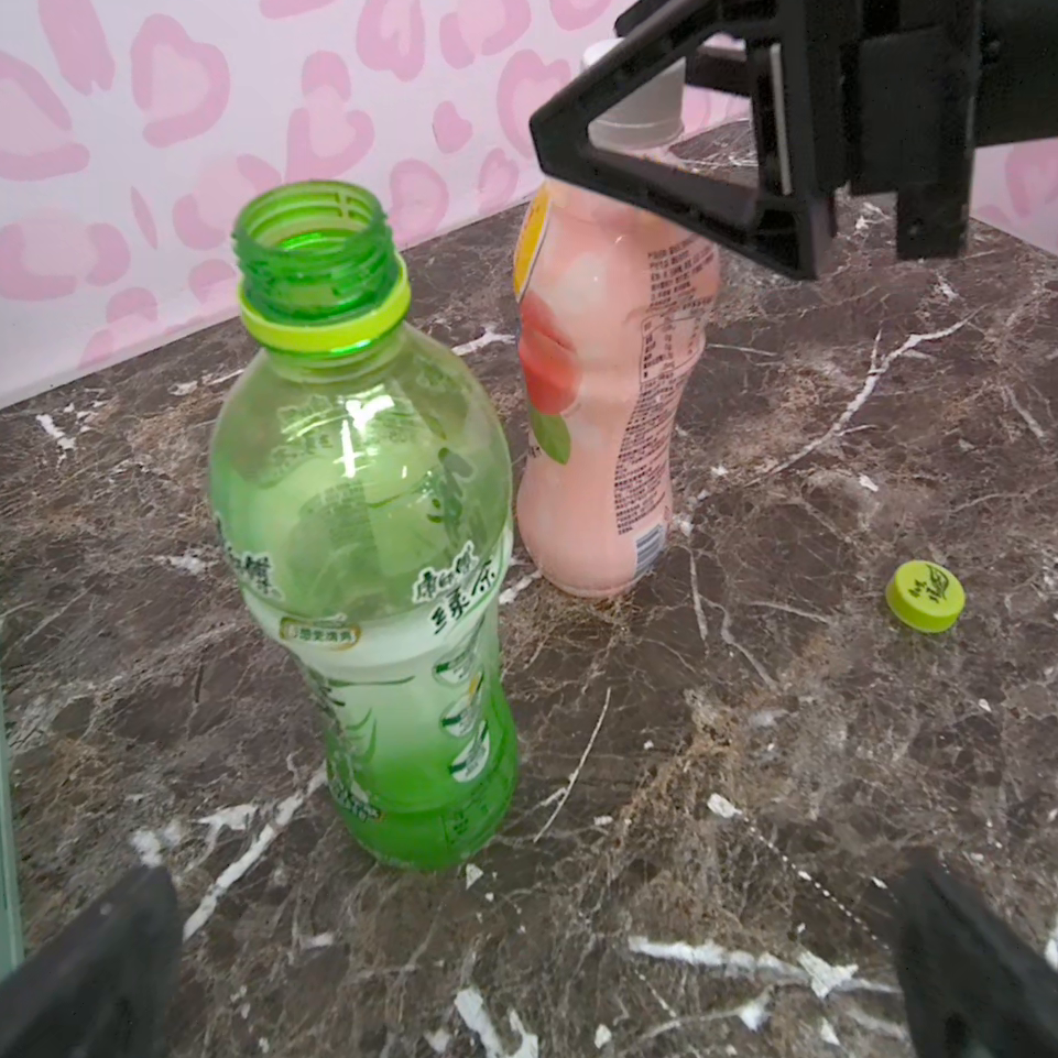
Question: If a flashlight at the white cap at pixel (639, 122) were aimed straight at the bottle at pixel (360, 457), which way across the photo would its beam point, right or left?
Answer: left

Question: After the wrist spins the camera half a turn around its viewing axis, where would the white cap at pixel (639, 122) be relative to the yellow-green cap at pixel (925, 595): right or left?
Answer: right

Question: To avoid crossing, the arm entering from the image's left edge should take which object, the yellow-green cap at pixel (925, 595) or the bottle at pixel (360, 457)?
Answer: the bottle

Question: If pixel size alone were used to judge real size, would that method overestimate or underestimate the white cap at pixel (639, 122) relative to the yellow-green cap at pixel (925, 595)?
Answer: overestimate

